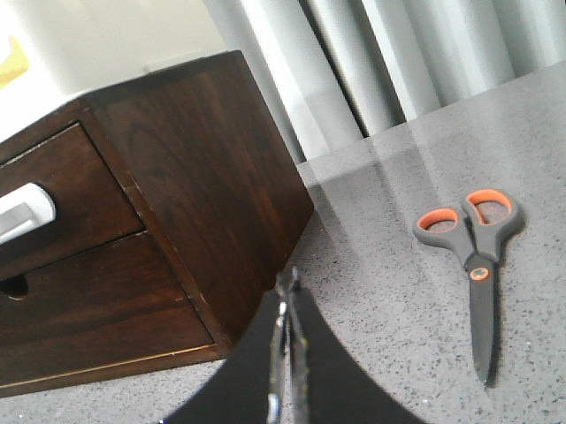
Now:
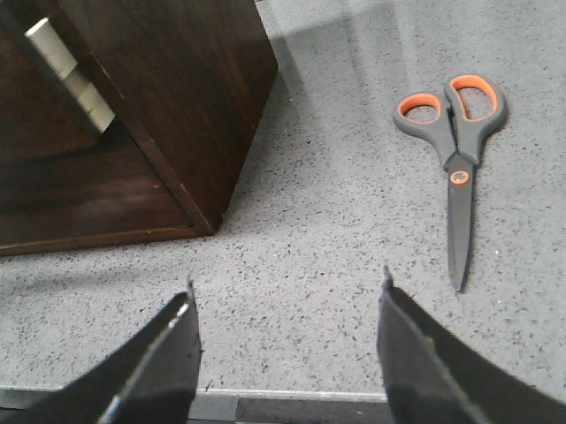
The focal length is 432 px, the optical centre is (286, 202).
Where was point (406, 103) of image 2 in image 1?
[425, 219]
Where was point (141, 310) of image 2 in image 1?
out of view
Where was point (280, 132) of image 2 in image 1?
[310, 256]
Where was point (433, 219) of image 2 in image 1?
[457, 317]
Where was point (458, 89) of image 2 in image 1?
[476, 204]
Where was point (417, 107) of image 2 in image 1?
[438, 222]
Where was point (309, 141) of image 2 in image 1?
[335, 261]
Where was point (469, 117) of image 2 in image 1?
[486, 223]
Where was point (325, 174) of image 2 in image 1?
[349, 287]
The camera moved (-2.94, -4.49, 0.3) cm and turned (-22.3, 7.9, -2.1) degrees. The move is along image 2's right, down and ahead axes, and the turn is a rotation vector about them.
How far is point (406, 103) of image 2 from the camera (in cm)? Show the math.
Same point in image 1: (425, 219)
Lens distortion: small
Corrected for the turn = (425, 219) rotated by (22.3, -7.9, 2.1) degrees = (370, 51)
Parallax in y = 51 - 103 = -52 px
Pixels from centre = 51 - 202 = -151 px
Depth = (focal length * move down - pixels from centre * move ahead) / parallax = (432 * (-4.49) - (-151) * 0.3) / (-52) = (-1939.68 - (-45.3)) / (-52) = -1894.38 / (-52) = 36.4 cm
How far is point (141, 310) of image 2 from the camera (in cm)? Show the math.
Same point in image 1: out of view, so can't triangulate
Depth by eye ~ 30.3 cm
